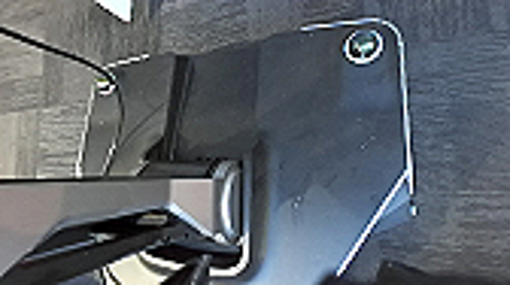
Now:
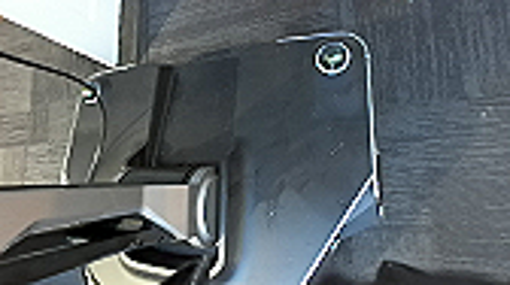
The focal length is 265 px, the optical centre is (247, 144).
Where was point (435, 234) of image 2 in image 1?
[461, 232]
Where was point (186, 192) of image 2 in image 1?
[211, 186]
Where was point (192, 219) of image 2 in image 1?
[217, 215]
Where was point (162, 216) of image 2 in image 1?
[189, 212]
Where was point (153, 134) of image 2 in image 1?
[170, 128]
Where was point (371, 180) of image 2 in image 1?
[405, 177]
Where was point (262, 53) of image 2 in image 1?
[285, 42]
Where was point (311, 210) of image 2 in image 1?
[340, 207]
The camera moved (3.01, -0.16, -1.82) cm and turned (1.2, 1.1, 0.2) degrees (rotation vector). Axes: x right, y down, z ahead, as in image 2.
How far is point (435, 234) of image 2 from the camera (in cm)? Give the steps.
Match in image 1: (461, 232)
Lens distortion: small
With the camera's turn undone = (461, 232) rotated by (-1.2, -1.1, -0.2) degrees = (455, 236)
Disparity in x = 455 - 435 = 20 px
Pixels from centre = 455 - 247 = 208 px
Depth = (focal length * move right - pixels from centre * move ahead) / disparity = (265 * 3.01 - 208 * (-1.82)) / 20 = (797.65 - (-378.56)) / 20 = 1176.21 / 20 = 58.8 cm
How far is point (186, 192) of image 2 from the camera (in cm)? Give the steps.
Match in image 1: (211, 186)
Lens distortion: small
With the camera's turn undone = (211, 186) rotated by (-1.2, -1.1, -0.2) degrees = (206, 192)
Disparity in x = 206 - 186 = 20 px
Pixels from centre = 206 - 247 = -41 px
Depth = (focal length * move right - pixels from centre * move ahead) / disparity = (265 * 3.01 - (-41) * (-1.82)) / 20 = (797.65 - 74.62) / 20 = 723.03 / 20 = 36.2 cm
